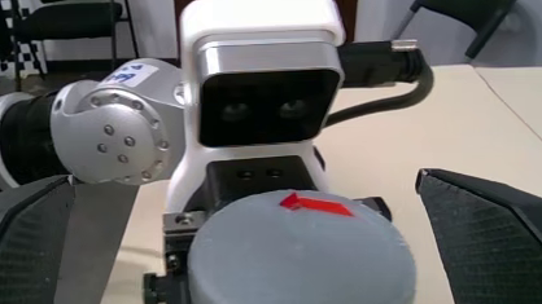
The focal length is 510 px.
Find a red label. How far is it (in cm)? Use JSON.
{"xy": [293, 202], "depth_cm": 12.1}
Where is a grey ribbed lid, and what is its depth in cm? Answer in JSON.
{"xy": [302, 287], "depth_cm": 9.2}
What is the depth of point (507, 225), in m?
0.07
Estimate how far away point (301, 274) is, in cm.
9.5
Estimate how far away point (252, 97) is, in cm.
14.6
